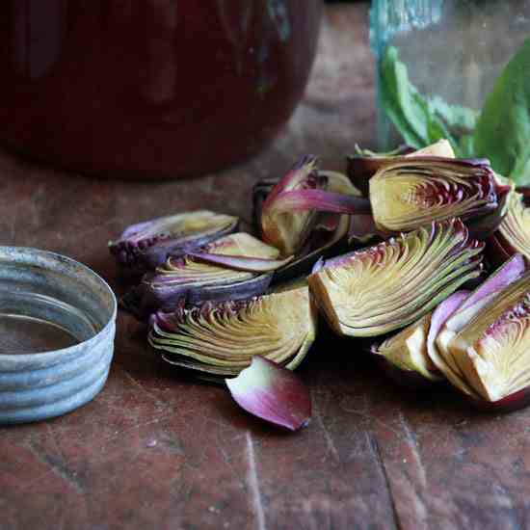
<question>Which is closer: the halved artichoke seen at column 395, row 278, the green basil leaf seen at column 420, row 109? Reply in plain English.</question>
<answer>The halved artichoke seen at column 395, row 278 and the green basil leaf seen at column 420, row 109 differ in depth, and the closer of them is the halved artichoke.</answer>
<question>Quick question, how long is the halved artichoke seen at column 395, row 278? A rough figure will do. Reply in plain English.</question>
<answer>The length of the halved artichoke seen at column 395, row 278 is about 6 cm.</answer>
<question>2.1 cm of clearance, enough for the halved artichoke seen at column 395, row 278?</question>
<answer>no</answer>
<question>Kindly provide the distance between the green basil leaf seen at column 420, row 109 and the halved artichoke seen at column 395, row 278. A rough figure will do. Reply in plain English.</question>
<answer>The vector from the green basil leaf seen at column 420, row 109 to the halved artichoke seen at column 395, row 278 has a length of 15 cm.</answer>
